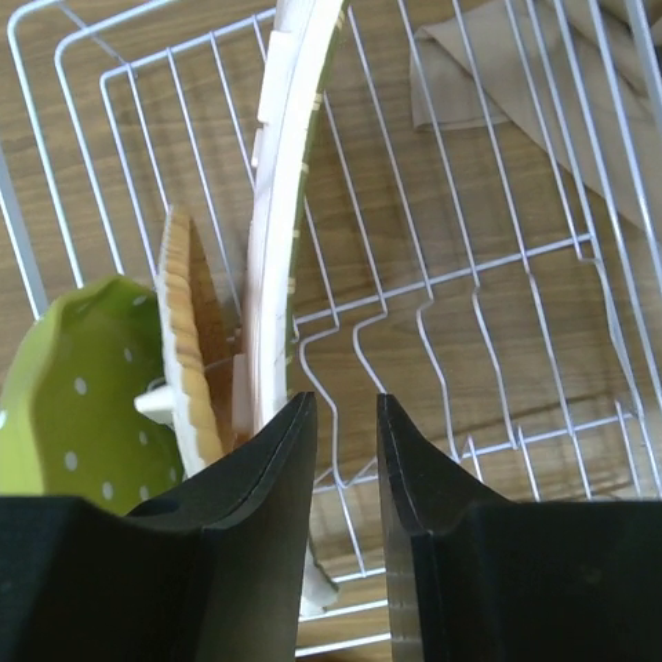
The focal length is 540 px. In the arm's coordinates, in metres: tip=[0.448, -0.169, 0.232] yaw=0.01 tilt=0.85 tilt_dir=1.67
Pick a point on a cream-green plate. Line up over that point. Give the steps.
Cream-green plate: pixel (71, 435)
Spot straight below the gripper: (390, 354)
Error right in the image ~ -0.113 m
Error up in the image ~ -0.019 m
Image right, in the arm's axes = (cos(yaw), sin(yaw)) = (cos(0.01), sin(0.01)) = (1.000, 0.010)
Image up, in the arm's axes = (-sin(yaw), cos(yaw)) = (-0.010, 1.000)
Move = error right * image right + error up * image up = -0.113 * (1.000, 0.010) + (-0.019) * (-0.010, 1.000) = (-0.113, -0.020) m
Target = tip + move = (0.448, -0.169) + (-0.113, -0.020) = (0.335, -0.189) m
Distance to move = sqrt((-0.113)**2 + (-0.020)**2) = 0.115 m
Already lined up (within 0.02 m)? 0.115 >= 0.02, so no
